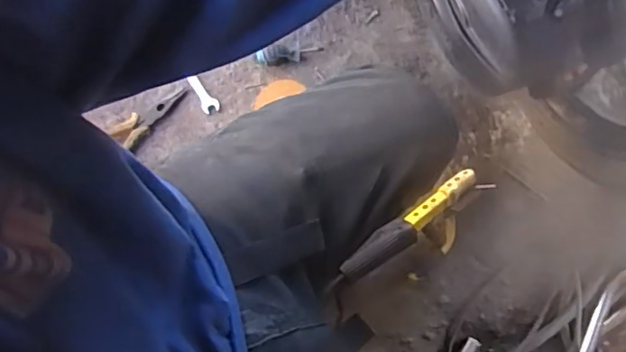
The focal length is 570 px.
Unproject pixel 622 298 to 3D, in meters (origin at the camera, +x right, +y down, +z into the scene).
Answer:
(0.465, 0.184, 0.861)

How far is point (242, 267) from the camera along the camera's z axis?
530mm

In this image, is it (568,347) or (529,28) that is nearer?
(529,28)

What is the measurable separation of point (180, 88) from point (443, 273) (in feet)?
1.562

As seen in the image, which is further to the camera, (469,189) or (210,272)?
(469,189)

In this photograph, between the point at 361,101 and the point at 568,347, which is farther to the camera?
the point at 568,347

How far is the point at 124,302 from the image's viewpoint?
374mm

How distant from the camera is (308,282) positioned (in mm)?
558

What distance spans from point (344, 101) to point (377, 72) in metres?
0.061

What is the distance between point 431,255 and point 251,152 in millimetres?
392

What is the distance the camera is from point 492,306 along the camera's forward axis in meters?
0.840

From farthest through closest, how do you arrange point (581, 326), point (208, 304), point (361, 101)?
point (581, 326) > point (361, 101) > point (208, 304)

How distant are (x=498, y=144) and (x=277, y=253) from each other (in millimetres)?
475

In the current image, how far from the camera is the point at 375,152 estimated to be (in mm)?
537

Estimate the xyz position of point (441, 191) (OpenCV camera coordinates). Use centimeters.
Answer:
(18.3, 2.2, 81.5)

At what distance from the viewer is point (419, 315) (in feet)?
2.740

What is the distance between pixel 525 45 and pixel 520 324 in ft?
1.579

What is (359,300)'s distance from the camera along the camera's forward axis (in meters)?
0.812

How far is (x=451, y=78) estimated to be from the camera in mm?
892

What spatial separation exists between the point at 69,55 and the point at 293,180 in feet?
0.981

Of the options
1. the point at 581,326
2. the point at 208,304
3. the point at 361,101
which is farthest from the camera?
the point at 581,326

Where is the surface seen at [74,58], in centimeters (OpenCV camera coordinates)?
(-10.6, -5.2, 25.5)

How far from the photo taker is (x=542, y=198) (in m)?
0.872
